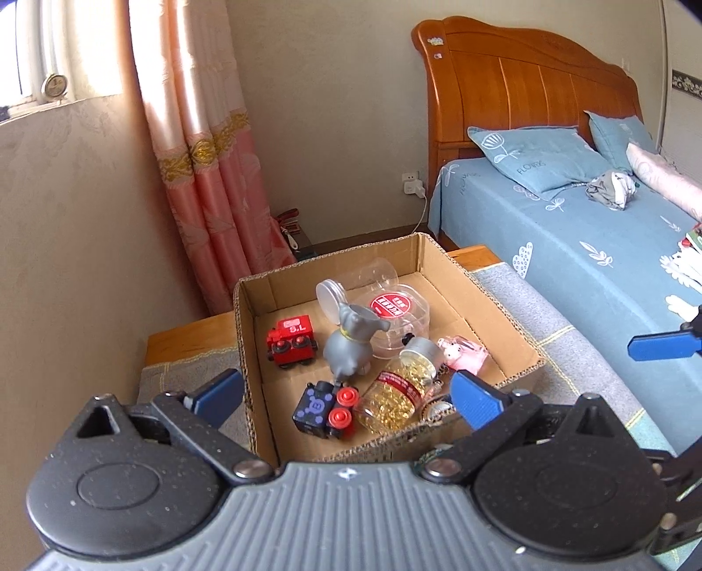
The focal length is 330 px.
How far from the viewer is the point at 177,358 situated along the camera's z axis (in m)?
0.385

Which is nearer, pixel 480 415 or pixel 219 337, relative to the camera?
pixel 480 415

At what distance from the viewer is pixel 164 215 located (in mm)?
604

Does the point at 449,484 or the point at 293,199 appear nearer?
the point at 449,484

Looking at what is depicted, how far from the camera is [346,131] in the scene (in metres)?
1.212

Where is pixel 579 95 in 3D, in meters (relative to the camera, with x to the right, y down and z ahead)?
(1.201, -1.034, 1.130)

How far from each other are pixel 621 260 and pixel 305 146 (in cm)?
116.9

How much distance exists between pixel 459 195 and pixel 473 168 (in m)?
0.125

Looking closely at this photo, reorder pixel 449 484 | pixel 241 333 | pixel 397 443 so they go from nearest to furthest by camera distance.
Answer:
pixel 449 484, pixel 397 443, pixel 241 333

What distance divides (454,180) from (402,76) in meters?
0.496

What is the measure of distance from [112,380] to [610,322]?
36.05 inches

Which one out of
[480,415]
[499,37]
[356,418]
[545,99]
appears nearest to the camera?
[480,415]

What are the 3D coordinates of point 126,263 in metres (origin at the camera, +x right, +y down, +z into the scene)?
(-0.333, -0.048, 0.410)

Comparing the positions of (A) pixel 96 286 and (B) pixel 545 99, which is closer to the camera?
(A) pixel 96 286

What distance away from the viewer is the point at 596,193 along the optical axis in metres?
0.866

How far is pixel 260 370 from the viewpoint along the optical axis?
0.342m

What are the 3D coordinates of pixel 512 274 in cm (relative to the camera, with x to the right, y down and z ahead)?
(25.2, -3.2, 45.6)

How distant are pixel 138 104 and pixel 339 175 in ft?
3.071

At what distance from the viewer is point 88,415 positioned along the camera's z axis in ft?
0.229

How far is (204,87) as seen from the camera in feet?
1.575

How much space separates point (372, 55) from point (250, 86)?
19.22 inches

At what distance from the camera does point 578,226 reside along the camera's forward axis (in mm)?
753

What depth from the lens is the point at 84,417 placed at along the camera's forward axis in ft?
0.224
